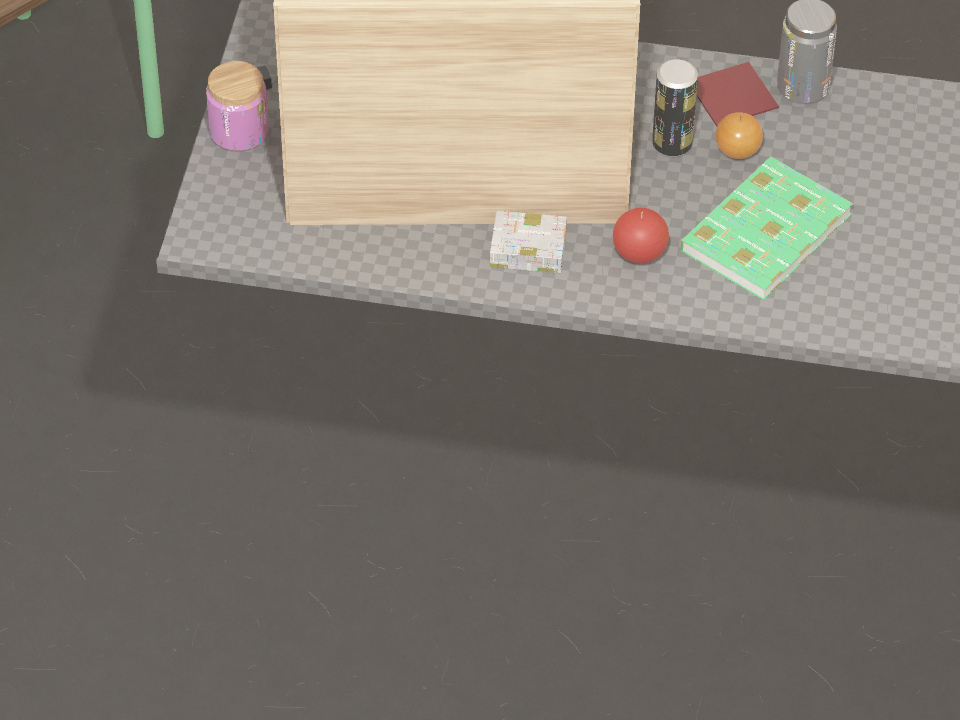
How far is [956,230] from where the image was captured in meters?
4.19

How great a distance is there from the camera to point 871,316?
13.429 feet

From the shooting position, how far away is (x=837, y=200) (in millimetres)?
4194

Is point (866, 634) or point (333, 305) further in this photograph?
point (333, 305)

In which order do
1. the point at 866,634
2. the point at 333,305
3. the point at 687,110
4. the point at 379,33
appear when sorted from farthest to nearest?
the point at 333,305 > the point at 866,634 > the point at 687,110 > the point at 379,33

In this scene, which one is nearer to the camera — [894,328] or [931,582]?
[894,328]

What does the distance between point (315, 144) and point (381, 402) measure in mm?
1093

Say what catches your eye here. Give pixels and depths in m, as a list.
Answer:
- book [766,227]: 4.163 m

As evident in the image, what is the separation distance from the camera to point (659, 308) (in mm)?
4100

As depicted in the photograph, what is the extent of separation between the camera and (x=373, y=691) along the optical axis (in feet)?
15.62

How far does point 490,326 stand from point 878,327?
123.5 cm

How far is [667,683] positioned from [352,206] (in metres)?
1.01

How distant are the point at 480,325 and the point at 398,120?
1.20 meters

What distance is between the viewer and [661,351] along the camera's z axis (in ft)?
17.01

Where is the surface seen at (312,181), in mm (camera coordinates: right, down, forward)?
(-213, -227, 4128)

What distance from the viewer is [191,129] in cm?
549.8

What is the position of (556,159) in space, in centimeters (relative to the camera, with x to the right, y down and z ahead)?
(9.7, -25.3, 410.2)

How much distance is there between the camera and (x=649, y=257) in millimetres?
4117
